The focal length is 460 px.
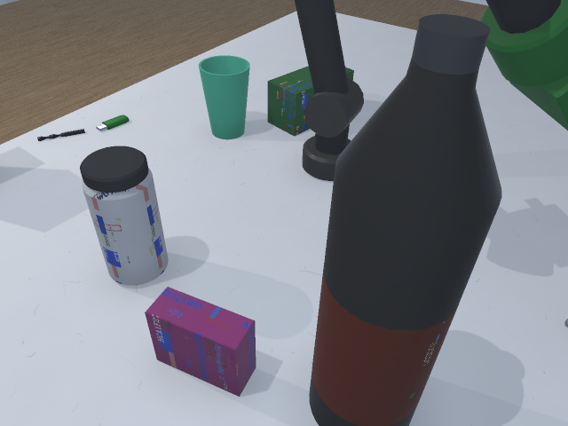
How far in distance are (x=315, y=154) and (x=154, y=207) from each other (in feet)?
0.84

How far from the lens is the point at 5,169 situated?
64.3cm

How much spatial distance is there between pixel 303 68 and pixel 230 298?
438 mm

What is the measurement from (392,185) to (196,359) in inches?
9.88

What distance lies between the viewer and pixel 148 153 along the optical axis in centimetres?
68.2

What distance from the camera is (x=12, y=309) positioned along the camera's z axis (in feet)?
1.51

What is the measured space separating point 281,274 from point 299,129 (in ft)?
0.99

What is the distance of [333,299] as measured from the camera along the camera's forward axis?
28.3cm

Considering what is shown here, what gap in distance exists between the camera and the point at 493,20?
1.177 ft

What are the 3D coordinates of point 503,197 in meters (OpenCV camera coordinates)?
(0.298, -0.021, 0.623)

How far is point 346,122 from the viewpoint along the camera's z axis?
22.76 inches

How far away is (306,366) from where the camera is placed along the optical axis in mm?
419

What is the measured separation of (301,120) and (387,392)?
496 millimetres

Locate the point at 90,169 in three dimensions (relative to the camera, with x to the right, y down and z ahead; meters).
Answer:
(-0.169, -0.038, 0.411)

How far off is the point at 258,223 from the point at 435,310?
0.34 m

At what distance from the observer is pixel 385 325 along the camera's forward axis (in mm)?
263

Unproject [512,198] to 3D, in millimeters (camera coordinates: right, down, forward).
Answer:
(310, -20, 622)

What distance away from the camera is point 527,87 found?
1.330 feet
